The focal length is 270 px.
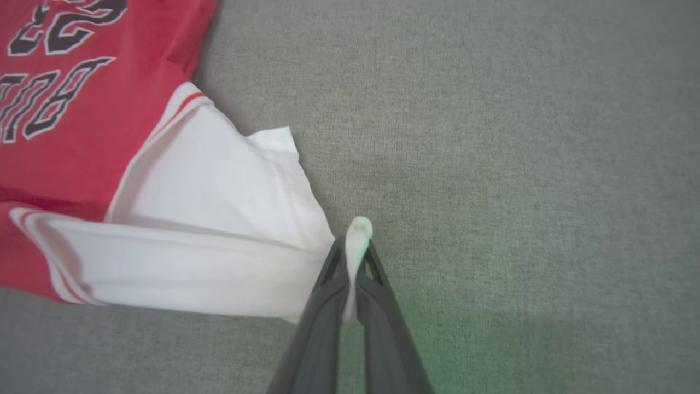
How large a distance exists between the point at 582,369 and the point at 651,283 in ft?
0.172

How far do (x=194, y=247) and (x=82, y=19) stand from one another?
0.672ft

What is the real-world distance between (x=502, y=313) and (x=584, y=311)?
3.6cm

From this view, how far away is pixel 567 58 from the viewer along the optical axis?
6.24 inches

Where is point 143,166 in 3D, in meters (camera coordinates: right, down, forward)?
(-0.111, -0.027, 0.142)

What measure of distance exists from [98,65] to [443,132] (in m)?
0.217

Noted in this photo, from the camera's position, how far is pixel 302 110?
15.6cm

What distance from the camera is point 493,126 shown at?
14.4 cm

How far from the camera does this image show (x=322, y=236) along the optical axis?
124mm

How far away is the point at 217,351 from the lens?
12.2cm

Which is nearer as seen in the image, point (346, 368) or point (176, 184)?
point (346, 368)

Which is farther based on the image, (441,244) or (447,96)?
(447,96)

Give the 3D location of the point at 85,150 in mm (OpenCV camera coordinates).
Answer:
(-151, -38, 147)

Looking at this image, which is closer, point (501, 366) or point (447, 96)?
point (501, 366)

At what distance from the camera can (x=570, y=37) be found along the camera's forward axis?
0.540 ft

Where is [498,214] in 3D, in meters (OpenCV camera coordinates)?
(0.071, -0.002, 0.129)

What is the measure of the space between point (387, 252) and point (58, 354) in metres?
0.174

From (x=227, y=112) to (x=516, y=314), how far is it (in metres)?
0.185

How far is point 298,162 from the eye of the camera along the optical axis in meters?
0.145

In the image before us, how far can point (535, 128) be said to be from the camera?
14.3 cm

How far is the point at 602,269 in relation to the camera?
11.8cm
